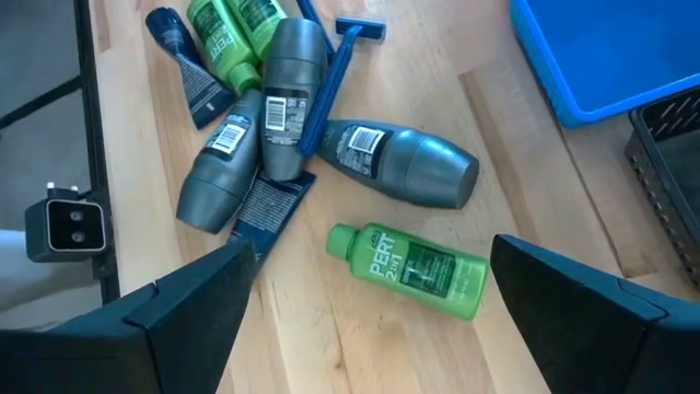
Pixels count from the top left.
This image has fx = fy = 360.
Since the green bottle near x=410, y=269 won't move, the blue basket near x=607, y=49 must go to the left in the image to meet it.
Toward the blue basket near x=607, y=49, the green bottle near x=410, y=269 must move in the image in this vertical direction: up.
